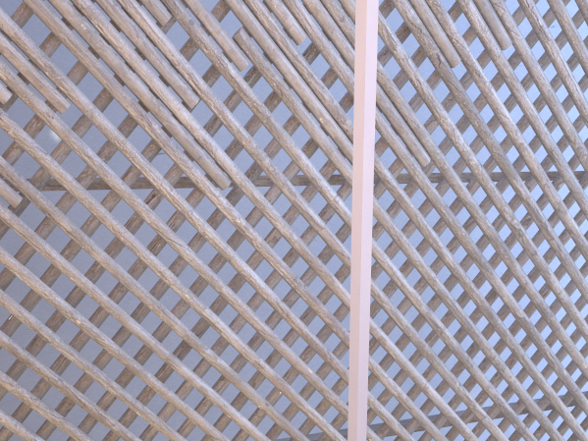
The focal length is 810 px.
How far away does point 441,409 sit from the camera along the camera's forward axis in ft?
8.56

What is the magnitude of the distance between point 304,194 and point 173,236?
0.42 metres

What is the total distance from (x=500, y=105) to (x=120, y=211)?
5.01 ft

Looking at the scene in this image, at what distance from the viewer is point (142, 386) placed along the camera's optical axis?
11.3ft

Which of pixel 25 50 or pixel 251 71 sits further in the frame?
pixel 251 71

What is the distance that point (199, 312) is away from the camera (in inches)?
88.1

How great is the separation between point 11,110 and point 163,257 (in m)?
0.74

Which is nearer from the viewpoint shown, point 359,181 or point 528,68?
point 359,181

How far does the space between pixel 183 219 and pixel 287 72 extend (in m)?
0.45

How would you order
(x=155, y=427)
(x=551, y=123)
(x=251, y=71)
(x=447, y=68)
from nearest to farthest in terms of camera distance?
(x=155, y=427) → (x=251, y=71) → (x=447, y=68) → (x=551, y=123)

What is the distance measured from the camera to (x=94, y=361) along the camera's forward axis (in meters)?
2.18

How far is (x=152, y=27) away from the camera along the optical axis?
85.1 inches

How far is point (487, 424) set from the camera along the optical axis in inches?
106

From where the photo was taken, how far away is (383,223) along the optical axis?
8.11 ft

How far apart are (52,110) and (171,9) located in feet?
1.19

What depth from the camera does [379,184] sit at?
253 cm

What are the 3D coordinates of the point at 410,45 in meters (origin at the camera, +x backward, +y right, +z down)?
(-3.77, 0.48, -0.66)

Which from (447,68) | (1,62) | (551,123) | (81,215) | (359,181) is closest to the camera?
(359,181)

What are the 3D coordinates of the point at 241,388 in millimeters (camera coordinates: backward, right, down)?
(-2296, -149, 458)

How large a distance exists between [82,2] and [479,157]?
2242 mm

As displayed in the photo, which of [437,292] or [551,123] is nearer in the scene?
[437,292]

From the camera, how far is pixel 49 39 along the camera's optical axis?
2.12 metres

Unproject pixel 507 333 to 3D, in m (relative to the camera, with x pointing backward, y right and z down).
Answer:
(-2.70, 0.70, 0.36)
